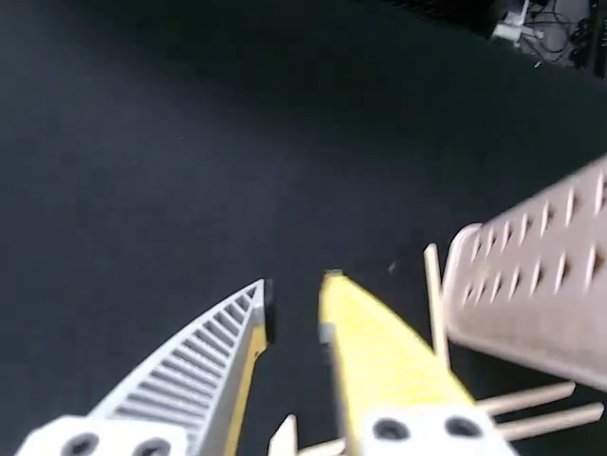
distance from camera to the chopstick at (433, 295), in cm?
26
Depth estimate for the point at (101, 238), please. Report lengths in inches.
10
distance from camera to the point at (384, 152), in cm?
27
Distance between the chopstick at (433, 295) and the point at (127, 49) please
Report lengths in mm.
244
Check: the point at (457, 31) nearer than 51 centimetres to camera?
yep
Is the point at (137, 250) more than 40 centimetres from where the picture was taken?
nope
